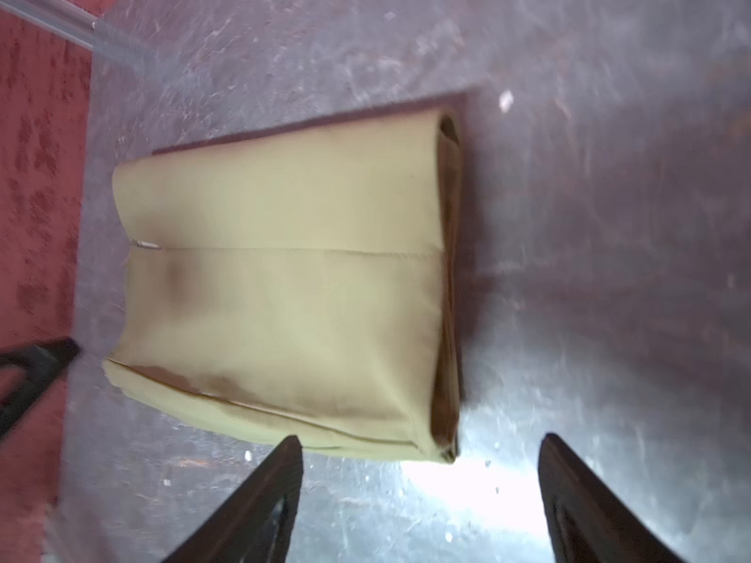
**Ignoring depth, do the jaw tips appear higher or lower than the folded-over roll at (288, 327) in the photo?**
The jaw tips are lower in the photo.

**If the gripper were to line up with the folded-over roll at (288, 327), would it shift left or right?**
Left, no doubt.

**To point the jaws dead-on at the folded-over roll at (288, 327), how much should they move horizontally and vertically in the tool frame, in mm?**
Go 77 mm left and 22 mm down.

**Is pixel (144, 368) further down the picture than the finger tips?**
No.

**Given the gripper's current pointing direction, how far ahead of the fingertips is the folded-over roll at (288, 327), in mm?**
Looks like 93 mm.

